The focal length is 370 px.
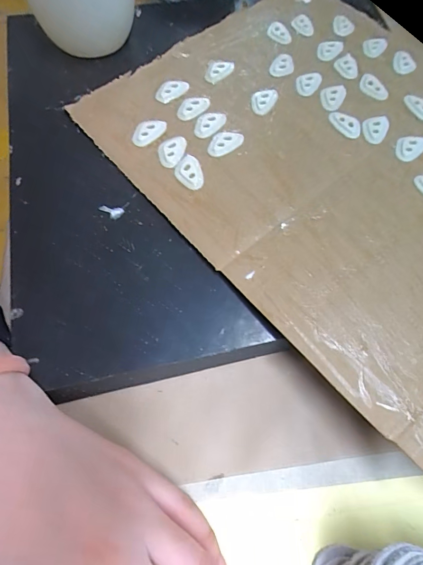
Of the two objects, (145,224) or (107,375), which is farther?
(145,224)

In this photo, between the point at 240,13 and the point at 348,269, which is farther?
the point at 240,13

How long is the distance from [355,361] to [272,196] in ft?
0.35

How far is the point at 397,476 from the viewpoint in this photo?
195 mm

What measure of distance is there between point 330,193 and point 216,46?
0.15m

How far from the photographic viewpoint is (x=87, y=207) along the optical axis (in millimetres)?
225

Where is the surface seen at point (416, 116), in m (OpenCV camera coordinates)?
(0.141, -0.114, 0.251)

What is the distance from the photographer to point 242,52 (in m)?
0.28

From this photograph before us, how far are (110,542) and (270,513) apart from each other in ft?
0.28

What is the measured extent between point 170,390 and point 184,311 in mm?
46

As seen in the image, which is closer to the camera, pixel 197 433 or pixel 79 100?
pixel 197 433

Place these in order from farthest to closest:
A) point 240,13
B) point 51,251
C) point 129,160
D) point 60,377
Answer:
point 240,13, point 129,160, point 51,251, point 60,377

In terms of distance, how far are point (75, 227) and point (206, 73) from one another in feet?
0.49

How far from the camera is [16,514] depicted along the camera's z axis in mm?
135

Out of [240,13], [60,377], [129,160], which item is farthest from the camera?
[240,13]

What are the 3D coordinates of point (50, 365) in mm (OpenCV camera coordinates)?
(-83, 43, 188)

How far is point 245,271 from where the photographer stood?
20.5cm

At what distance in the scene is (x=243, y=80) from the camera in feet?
0.87

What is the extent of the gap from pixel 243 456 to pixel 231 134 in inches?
7.77

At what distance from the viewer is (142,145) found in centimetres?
24.2

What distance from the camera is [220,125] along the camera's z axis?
0.25 metres

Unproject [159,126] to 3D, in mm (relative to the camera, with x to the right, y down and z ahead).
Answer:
(-35, -105, 245)

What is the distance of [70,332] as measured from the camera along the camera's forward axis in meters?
0.20
